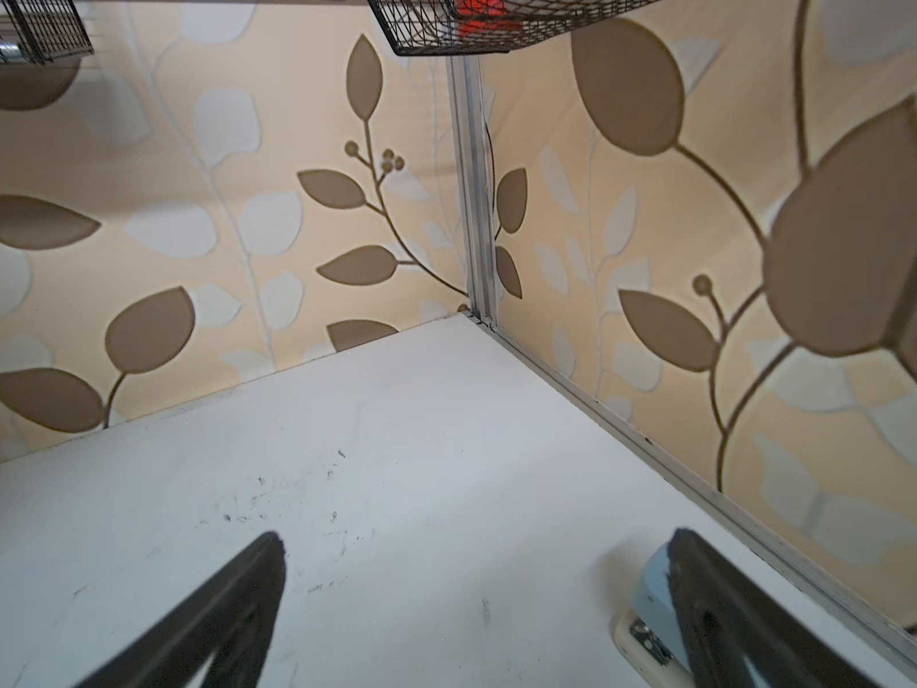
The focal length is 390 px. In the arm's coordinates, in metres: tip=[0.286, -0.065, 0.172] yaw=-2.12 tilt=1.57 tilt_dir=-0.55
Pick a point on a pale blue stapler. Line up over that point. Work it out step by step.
Pale blue stapler: at (648, 601)
Going straight down, the gripper lands: below the picture
Gap right in the picture ≈ 0.073 m
Gap up in the picture ≈ 0.047 m
Picture right, in the arm's axes = (cos(yaw), sin(yaw)) = (cos(-2.12), sin(-2.12)) = (-0.522, -0.853)
Picture up, in the arm's axes = (-sin(yaw), cos(yaw)) = (0.853, -0.522)
Move = gap right × picture right + gap up × picture up = 0.073 × (-0.522, -0.853) + 0.047 × (0.853, -0.522) = (0.002, -0.087) m
Target = tip + move = (0.286, -0.065) + (0.002, -0.087) = (0.288, -0.152) m
Length of the move = √(0.002² + (-0.087)²) = 0.087 m
Already lined up (within 0.02 m)? 0.087 ≥ 0.02, so no
